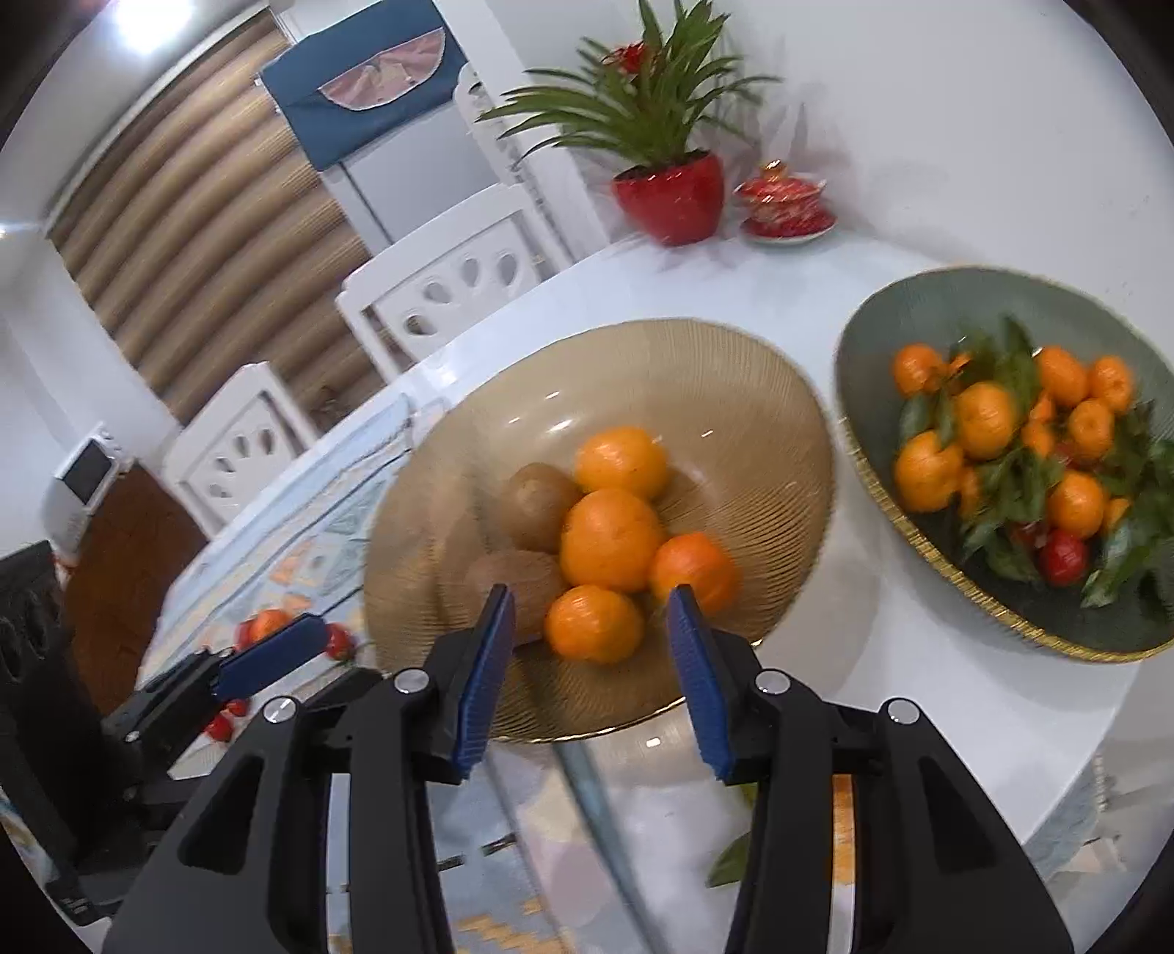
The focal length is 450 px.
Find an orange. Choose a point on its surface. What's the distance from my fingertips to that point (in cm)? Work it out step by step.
Where the fingertips would meet: at (591, 609), depth ≈ 12.9 cm
Orange: at (593, 624), depth ≈ 19.8 cm
Ahead = object depth − fingertip depth = 19.8 − 12.9 = 6.9 cm
Right of the fingertips ≈ 0.2 cm
Down from the fingertips ≈ 2.6 cm
Distance = √(ahead² + right² + down²) = √(6.9² + 0.2² + 2.6²) = 7.4 cm
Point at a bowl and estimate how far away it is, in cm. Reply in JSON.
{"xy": [735, 415], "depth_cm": 25.9}
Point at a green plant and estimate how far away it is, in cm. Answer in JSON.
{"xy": [637, 100], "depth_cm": 38.3}
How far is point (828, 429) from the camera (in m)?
0.178
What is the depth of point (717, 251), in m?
0.499
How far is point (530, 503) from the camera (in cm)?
25.6
